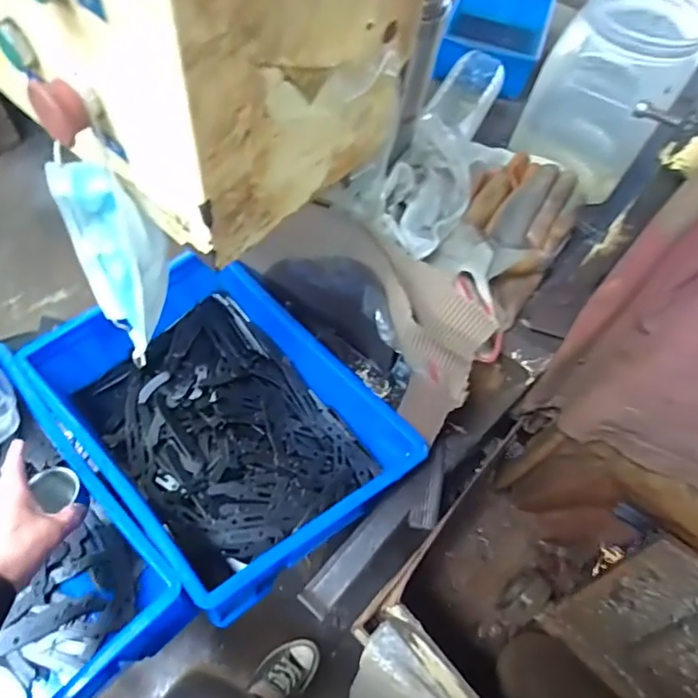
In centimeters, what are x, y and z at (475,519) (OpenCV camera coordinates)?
(16.0, 21.9, 67.7)

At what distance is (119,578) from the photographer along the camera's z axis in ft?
1.948

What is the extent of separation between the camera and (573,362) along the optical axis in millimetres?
531

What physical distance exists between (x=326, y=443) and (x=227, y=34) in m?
0.521

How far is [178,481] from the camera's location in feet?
2.137

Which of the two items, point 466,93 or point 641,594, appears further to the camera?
point 466,93

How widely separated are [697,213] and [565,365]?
16.9 centimetres

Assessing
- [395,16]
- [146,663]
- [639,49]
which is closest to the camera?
[395,16]

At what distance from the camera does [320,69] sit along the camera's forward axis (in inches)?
12.86

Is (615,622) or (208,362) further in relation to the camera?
(208,362)

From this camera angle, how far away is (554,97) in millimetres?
657

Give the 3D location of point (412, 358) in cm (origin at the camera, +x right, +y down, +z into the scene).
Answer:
(6.2, 1.1, 53.5)

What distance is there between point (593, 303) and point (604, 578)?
278mm

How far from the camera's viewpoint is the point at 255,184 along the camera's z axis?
0.349 metres

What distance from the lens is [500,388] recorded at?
581mm

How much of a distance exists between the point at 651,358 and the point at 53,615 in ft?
2.175

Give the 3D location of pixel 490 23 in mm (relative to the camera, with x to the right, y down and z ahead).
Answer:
(201, -467, 831)

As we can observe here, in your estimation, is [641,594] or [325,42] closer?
[325,42]

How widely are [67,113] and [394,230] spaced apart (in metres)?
0.288

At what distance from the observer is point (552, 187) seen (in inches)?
21.48

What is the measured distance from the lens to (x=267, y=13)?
270mm

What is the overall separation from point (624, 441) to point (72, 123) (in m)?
0.475

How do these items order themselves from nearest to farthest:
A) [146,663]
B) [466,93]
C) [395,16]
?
[395,16] → [466,93] → [146,663]
